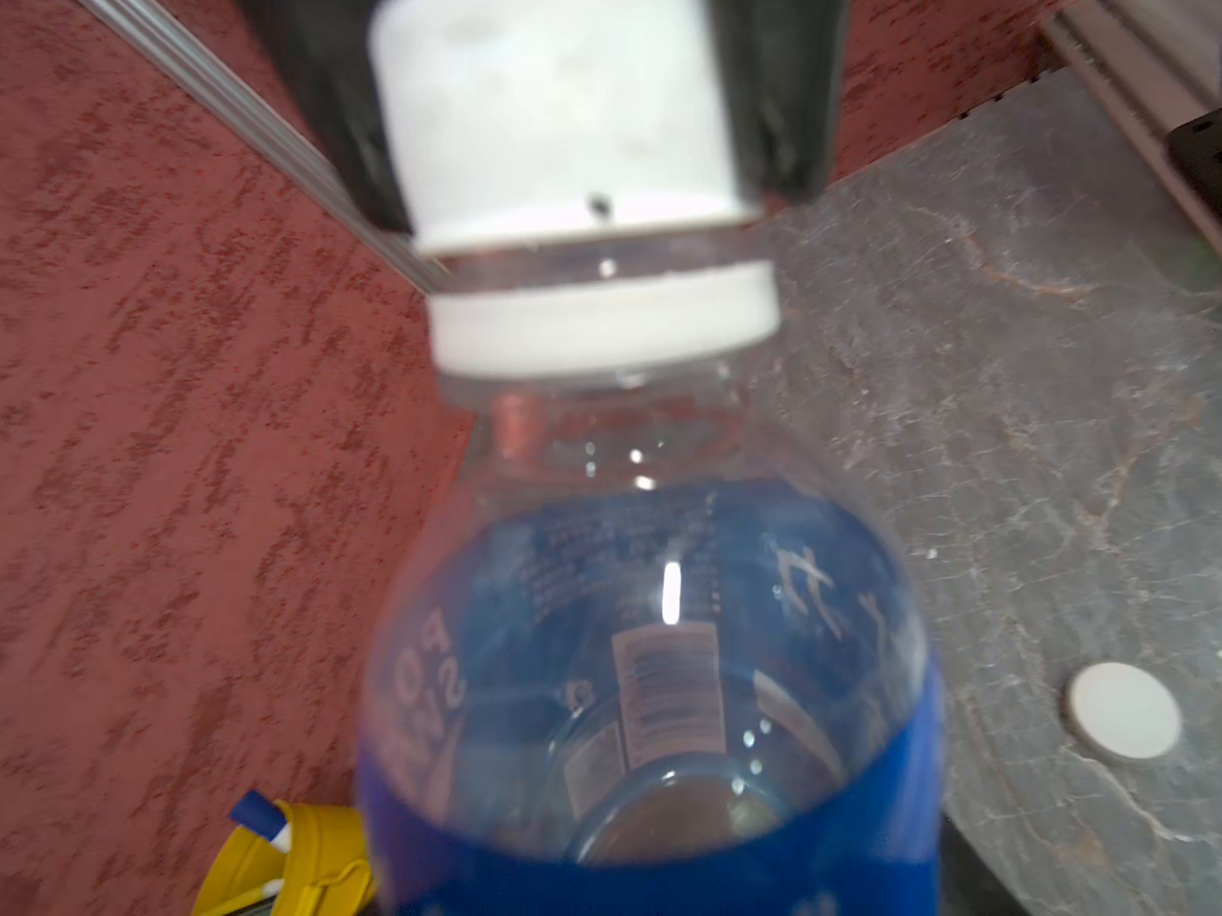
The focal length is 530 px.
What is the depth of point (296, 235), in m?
0.599
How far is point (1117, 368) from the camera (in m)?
0.311
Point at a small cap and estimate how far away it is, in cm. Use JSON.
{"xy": [1121, 704], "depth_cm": 23.3}
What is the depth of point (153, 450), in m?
0.446
